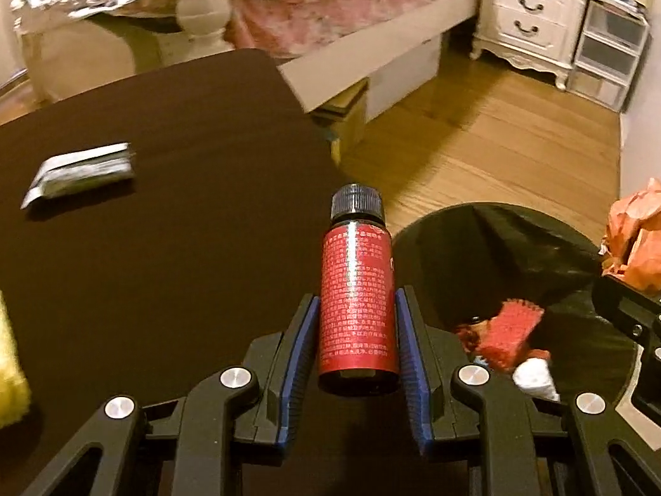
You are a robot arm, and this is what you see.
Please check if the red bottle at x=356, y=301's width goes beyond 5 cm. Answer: No.
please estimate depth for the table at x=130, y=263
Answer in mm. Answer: 190
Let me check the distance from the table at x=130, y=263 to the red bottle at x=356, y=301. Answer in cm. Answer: 15.1
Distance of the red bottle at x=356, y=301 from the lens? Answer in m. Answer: 0.106
